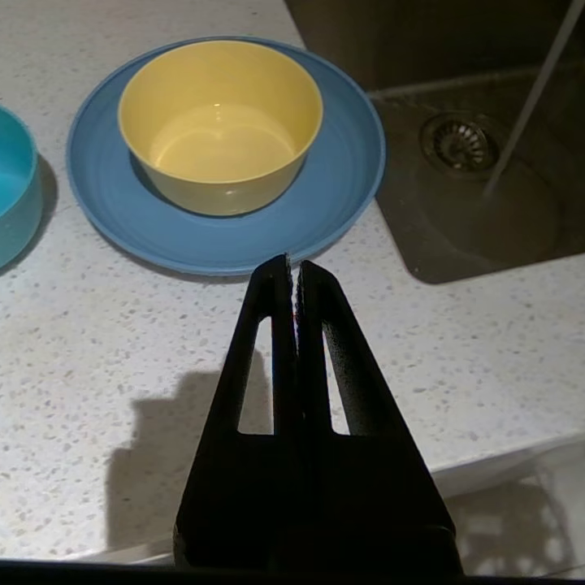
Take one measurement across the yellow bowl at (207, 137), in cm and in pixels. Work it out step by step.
Real span ≈ 12.3 cm
Endpoints: (174, 203), (256, 43)
Apparent span = √((256 − 174)² + (203 − 43)²) = 180 px
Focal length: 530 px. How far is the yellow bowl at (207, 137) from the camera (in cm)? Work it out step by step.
Depth = focal length × real span / apparent span = 530 × 12.3 / 180 = 36.2 cm
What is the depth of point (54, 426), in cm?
28.4
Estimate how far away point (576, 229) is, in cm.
59.0
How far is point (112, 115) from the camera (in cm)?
37.1
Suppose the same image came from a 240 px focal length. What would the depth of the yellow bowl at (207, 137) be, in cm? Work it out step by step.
Depth = focal length × real span / apparent span = 240 × 12.3 / 180 = 16.4 cm
